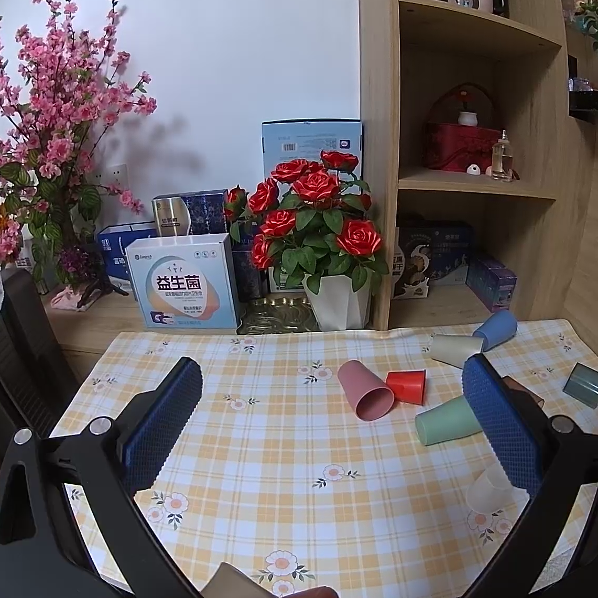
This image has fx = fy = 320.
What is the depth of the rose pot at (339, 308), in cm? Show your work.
True span ≈ 13.1 cm
Edge pixels: (311, 305), (369, 300)
Span in pixels = sqrt((369 - 311)^2 + (305 - 300)^2) = 58 px
Distance = focal length * true span / span in pixels = 320 * 13.1 / 58 = 72.3 cm
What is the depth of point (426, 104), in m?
0.842
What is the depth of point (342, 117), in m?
0.874
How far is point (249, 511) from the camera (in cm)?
33.3
